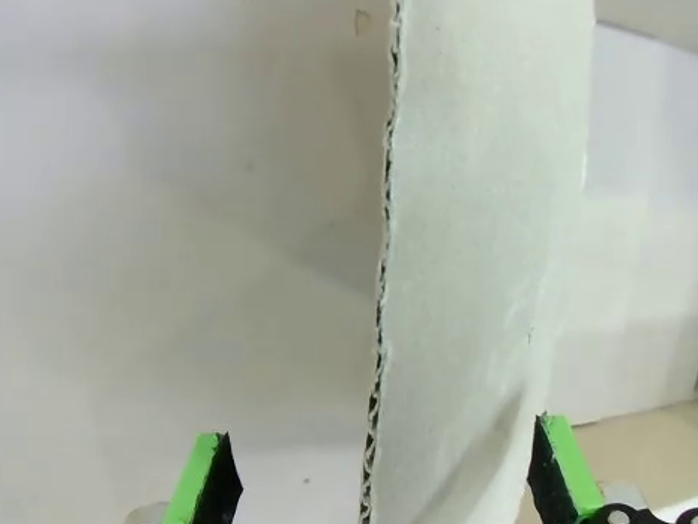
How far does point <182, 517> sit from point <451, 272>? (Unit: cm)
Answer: 7.6 centimetres
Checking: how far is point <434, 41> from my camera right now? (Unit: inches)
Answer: 3.9 inches
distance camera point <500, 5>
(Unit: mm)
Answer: 111 millimetres
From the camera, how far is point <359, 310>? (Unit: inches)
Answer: 11.6 inches
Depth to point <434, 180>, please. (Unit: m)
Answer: 0.107 metres
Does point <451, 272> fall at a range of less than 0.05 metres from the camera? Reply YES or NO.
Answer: NO
